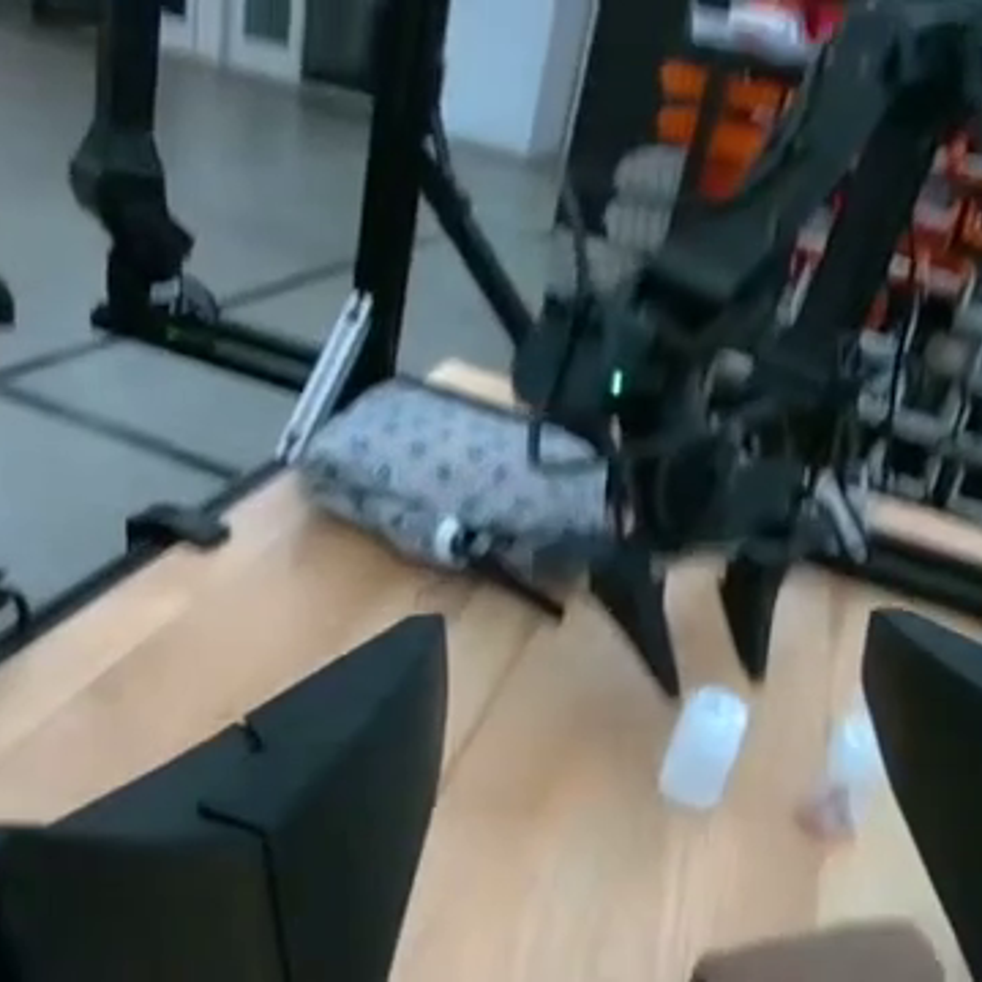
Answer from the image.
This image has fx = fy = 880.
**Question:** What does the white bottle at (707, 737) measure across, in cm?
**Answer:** Approximately 3.4cm.

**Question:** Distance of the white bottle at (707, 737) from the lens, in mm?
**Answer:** Approximately 438mm.

